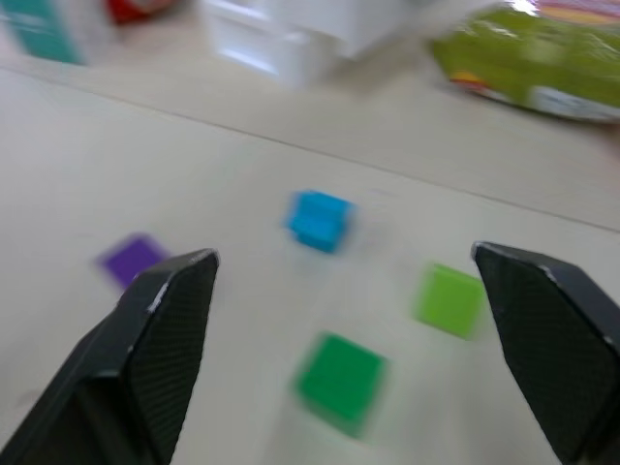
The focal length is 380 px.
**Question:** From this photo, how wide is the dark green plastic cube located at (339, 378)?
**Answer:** about 2.8 cm

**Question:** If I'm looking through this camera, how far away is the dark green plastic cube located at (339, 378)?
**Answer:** about 14.8 cm

